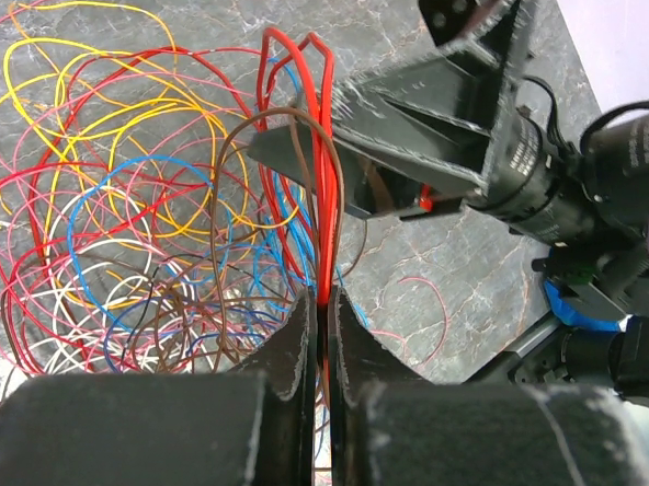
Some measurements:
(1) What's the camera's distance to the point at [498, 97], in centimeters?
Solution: 17.8 cm
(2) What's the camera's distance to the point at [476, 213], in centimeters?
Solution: 47.6 cm
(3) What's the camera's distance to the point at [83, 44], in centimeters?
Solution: 32.5 cm
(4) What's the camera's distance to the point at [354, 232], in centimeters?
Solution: 40.6 cm
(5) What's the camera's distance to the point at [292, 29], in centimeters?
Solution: 40.6 cm
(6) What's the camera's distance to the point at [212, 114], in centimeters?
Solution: 36.1 cm
